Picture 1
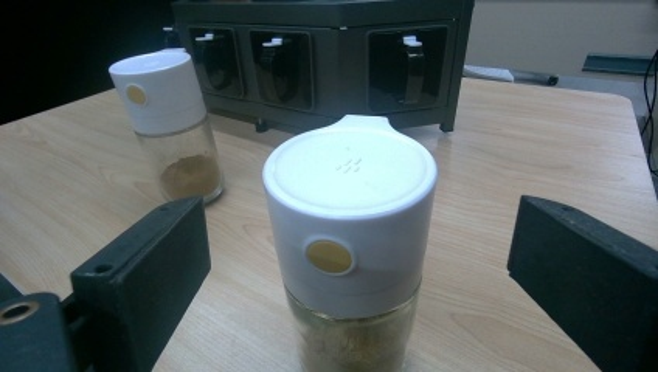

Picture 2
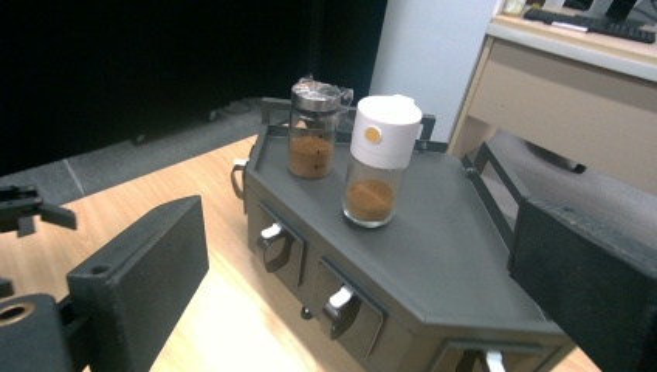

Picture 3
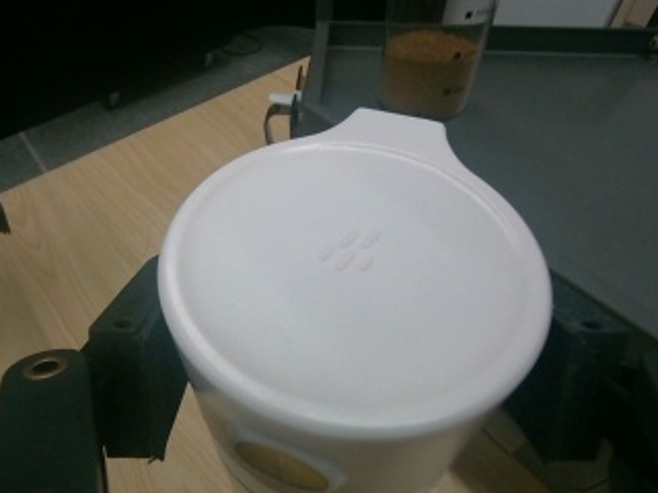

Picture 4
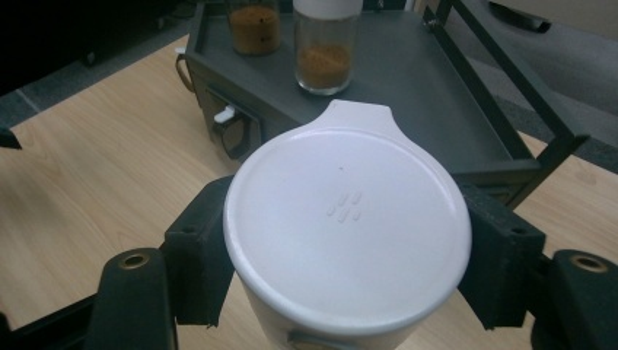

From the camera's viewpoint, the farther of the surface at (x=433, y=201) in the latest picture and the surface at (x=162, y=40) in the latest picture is the surface at (x=162, y=40) in the latest picture.
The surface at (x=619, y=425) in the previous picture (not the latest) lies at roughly 73 millimeters from the camera.
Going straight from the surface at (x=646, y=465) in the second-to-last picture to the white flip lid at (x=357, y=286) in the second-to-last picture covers 48 millimeters.
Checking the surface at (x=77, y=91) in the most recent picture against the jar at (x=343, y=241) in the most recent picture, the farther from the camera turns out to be the surface at (x=77, y=91) in the most recent picture.
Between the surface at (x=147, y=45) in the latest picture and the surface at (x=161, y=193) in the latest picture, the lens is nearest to the surface at (x=161, y=193) in the latest picture.
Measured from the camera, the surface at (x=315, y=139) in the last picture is 95 millimeters away.
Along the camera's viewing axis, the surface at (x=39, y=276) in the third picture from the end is 438 millimeters out.
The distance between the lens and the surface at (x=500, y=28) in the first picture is 1469 millimeters.
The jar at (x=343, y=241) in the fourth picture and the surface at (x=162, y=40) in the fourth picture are 1998 millimeters apart.
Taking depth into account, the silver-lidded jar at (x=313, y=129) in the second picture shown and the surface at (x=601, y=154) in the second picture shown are 1437 millimeters apart.
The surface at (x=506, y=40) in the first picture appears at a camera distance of 1485 millimeters.
